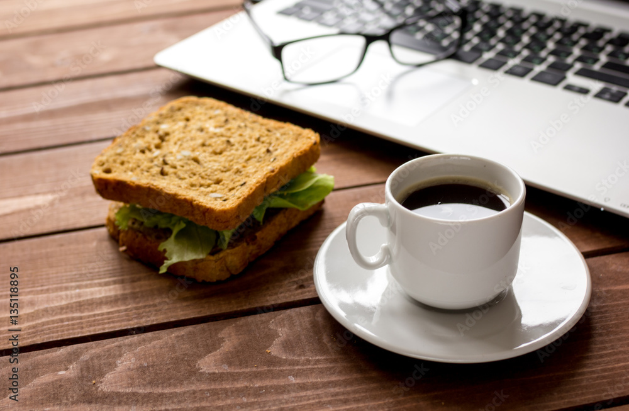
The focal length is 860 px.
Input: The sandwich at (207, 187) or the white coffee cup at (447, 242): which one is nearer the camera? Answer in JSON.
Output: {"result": "white coffee cup"}
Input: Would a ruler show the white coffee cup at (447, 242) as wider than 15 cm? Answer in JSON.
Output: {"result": false}
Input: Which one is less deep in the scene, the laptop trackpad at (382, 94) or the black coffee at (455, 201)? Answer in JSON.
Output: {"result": "black coffee"}
